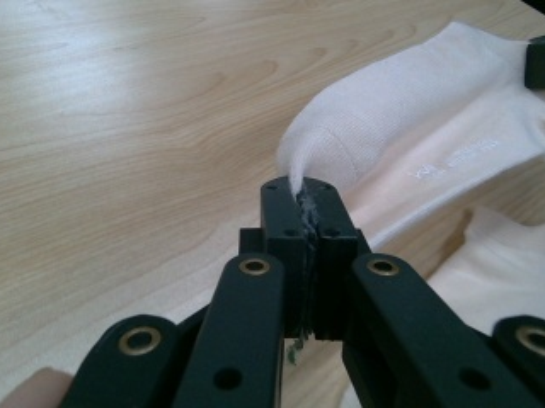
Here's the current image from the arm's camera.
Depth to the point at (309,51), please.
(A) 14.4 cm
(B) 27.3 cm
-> (B)
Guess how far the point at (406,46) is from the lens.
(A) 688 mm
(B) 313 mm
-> (B)
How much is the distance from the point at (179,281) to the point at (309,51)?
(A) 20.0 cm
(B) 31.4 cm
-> (A)
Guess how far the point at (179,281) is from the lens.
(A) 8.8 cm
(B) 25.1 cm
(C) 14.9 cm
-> (C)
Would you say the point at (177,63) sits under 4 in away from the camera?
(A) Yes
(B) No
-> (B)
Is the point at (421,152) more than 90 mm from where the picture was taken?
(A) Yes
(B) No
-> (A)
